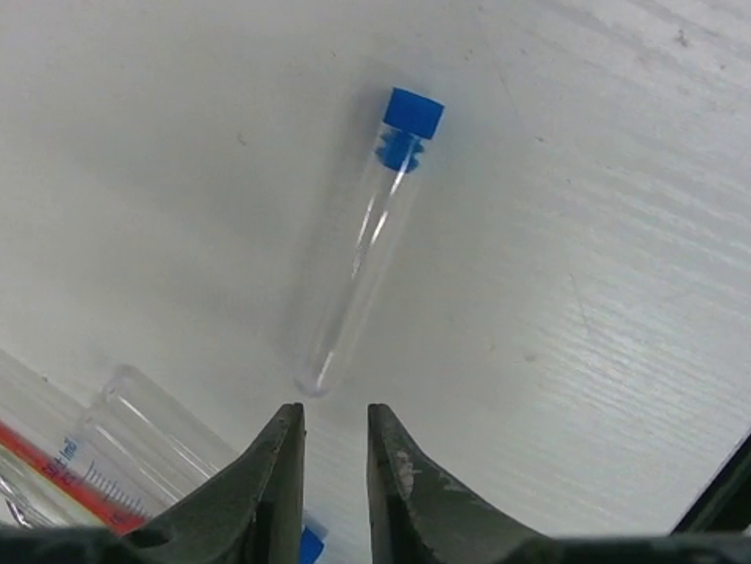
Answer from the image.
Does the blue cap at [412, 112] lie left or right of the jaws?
Should be right.
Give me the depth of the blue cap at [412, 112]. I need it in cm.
About 14.1 cm.
